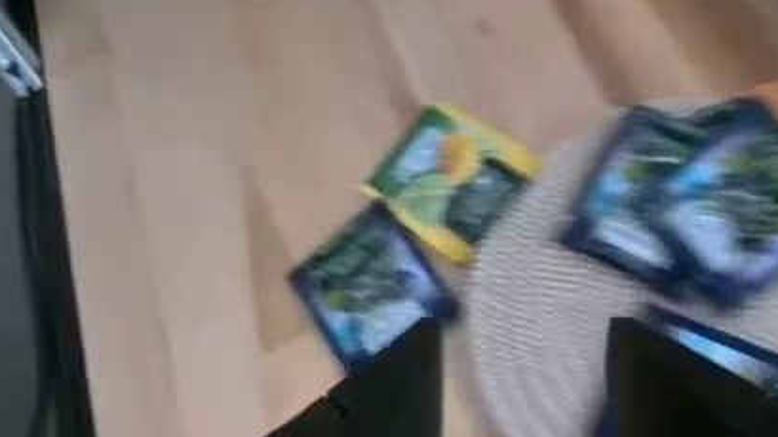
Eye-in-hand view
the yellow-green packet at (451,177) forward separation from the jaw tips along the gripper's axis ... 208mm
the yellow-green packet at (451,177) side-to-side offset from the fingertips ... 23mm left
